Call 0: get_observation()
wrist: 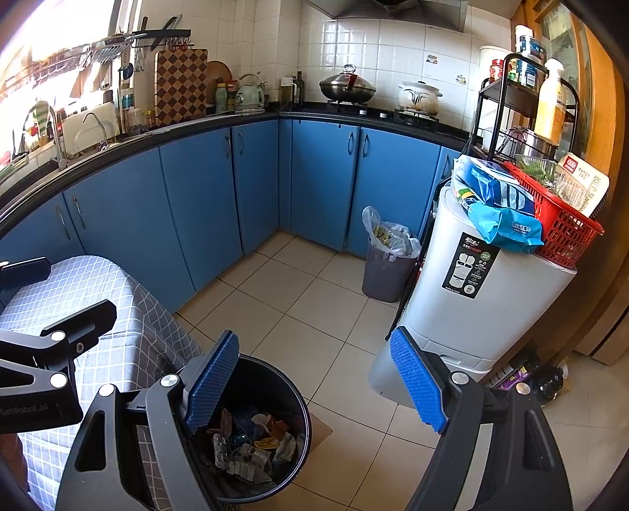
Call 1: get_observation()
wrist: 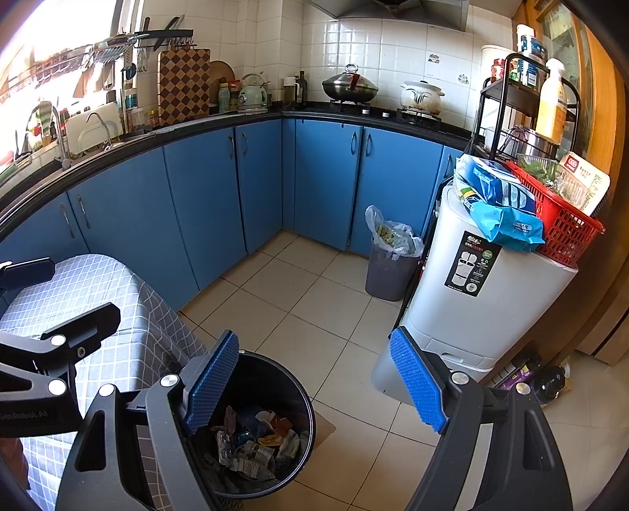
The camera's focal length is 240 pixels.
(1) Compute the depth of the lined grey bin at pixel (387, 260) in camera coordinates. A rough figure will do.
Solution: 1009 millimeters
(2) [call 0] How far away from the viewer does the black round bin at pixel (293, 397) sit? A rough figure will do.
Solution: 299 millimeters
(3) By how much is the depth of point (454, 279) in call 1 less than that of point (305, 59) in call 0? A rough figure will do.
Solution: 834 millimeters
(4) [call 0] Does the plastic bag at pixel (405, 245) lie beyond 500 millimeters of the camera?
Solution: yes
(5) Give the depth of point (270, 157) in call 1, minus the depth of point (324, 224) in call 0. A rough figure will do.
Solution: -196 millimeters
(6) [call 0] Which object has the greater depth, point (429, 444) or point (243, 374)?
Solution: point (429, 444)
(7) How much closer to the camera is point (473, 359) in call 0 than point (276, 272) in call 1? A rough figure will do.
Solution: 776 millimeters
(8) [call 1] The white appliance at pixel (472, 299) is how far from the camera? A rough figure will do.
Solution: 429 millimeters
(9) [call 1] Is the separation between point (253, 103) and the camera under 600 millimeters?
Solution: no
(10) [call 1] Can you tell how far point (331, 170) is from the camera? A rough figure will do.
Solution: 1163 millimeters
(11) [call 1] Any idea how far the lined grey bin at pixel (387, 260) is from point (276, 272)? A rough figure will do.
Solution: 589 millimeters
